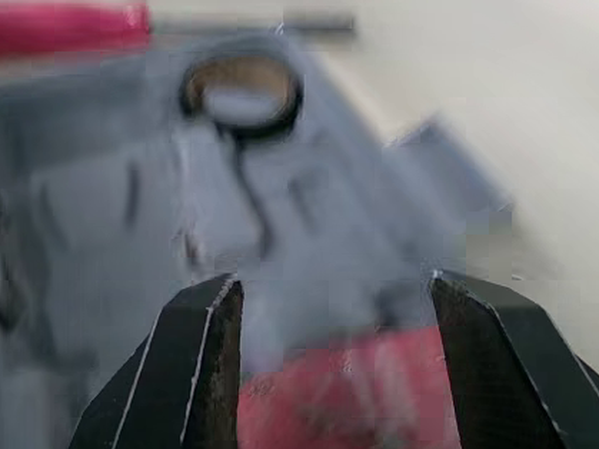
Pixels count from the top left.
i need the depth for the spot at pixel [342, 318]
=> Around 15.1 centimetres
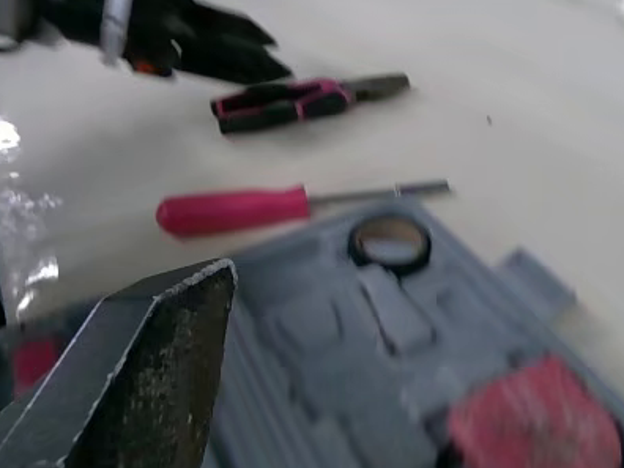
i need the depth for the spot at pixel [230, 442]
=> Around 25.2 centimetres
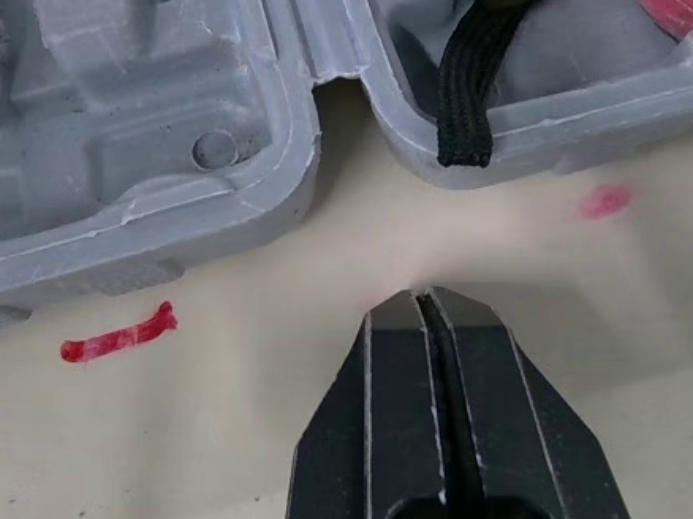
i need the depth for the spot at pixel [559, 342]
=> Around 10.5 centimetres
